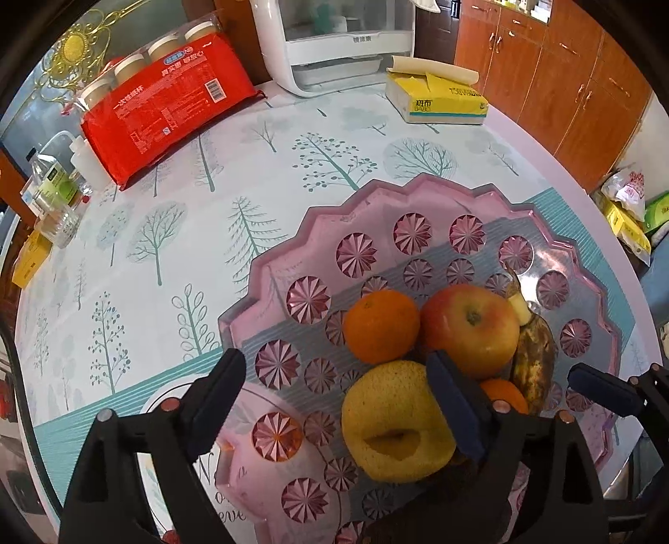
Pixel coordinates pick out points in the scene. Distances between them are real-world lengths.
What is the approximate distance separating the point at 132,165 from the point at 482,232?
1.507 ft

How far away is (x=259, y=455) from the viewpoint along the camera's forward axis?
109 millimetres

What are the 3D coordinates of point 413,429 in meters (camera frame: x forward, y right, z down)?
(0.101, 0.037, 0.067)

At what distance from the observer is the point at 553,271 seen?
0.140 meters

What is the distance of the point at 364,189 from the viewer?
155 millimetres

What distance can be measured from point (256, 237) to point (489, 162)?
29.7 cm

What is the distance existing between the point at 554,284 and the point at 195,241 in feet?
1.074

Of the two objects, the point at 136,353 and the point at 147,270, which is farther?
the point at 147,270

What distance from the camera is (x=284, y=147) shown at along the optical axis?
0.289 m

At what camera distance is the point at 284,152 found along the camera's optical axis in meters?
0.284

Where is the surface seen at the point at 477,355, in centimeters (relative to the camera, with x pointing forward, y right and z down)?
(11.8, 7.7, 3.8)

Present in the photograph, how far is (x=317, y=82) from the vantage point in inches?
12.86

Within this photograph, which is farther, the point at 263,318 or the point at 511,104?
the point at 511,104

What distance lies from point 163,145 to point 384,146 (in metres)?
0.328

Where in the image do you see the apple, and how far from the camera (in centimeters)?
(470, 329), 12.4 centimeters

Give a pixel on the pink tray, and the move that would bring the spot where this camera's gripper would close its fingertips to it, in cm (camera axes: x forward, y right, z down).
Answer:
[320,242], offset (2.2, -0.7, -6.0)

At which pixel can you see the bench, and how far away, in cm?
(167, 218), 25.9 cm

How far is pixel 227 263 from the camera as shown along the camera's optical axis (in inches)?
8.77

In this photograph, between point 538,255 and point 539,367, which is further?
point 538,255

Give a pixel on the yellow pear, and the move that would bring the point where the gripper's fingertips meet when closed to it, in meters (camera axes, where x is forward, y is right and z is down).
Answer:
(397, 423), offset (-0.026, 0.030, 0.030)

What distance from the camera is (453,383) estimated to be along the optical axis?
8.4 centimetres
